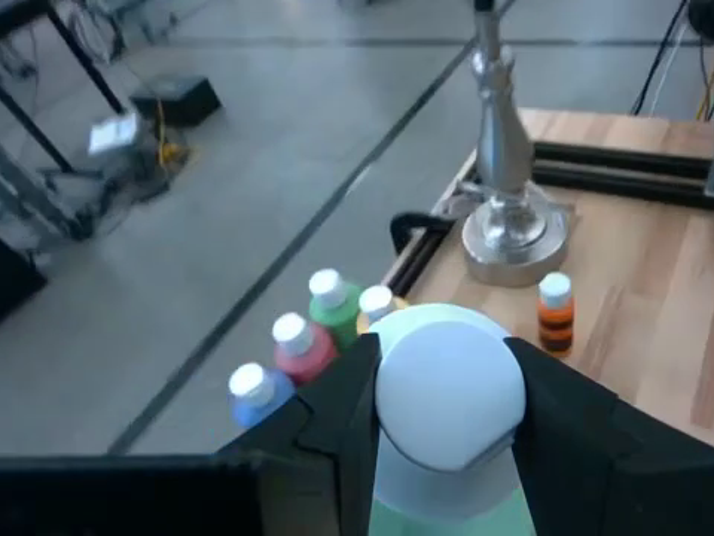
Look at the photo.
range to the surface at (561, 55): 2.59 m
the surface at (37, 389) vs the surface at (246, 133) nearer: the surface at (37, 389)
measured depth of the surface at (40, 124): 3.80 m
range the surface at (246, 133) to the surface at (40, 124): 1.93 m
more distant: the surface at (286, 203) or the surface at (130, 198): the surface at (130, 198)
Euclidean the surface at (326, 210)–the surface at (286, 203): 0.25 m
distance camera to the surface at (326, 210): 2.19 m
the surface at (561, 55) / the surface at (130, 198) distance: 2.54 m
